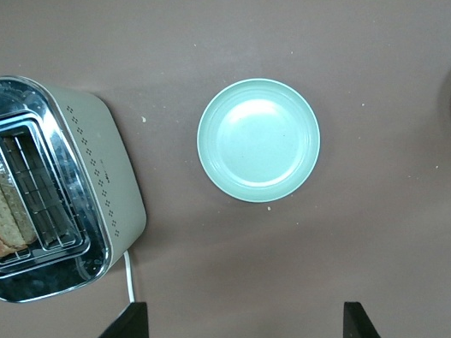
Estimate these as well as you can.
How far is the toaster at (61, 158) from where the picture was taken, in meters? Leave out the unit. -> 0.359
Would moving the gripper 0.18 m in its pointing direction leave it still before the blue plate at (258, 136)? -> yes
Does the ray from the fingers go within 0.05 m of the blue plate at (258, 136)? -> no
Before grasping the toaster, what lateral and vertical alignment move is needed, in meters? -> left 0.216, up 0.072
